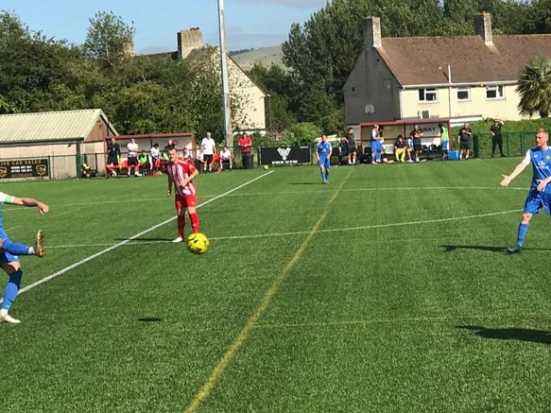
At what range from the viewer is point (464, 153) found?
5023 centimetres

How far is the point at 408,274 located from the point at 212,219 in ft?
34.4

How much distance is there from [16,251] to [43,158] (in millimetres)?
44590

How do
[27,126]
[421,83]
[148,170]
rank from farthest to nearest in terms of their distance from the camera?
[421,83], [27,126], [148,170]

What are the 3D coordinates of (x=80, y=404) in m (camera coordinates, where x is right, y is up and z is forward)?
(-1.59, -1.62, 8.37)

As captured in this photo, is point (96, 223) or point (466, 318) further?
point (96, 223)

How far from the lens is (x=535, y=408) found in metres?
7.37

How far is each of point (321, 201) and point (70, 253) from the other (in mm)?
9904

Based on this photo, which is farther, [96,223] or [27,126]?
[27,126]

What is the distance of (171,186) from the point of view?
21.2m

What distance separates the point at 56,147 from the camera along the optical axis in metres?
60.4

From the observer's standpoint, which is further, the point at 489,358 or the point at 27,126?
the point at 27,126

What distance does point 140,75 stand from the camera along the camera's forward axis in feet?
264

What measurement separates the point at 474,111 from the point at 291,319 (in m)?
69.3

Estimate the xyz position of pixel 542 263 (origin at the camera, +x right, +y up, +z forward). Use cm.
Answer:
(387, -83, 1437)

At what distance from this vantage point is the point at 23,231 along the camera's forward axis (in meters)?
24.3

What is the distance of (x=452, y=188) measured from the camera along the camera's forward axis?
2938 cm

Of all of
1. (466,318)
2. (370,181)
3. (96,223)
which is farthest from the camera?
(370,181)

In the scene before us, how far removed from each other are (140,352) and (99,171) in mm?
47238

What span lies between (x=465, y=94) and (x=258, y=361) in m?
71.4

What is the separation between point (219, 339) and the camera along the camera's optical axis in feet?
34.5

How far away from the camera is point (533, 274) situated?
13445 mm

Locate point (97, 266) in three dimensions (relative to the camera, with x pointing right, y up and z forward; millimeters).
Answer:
(-2944, -1002, 16875)
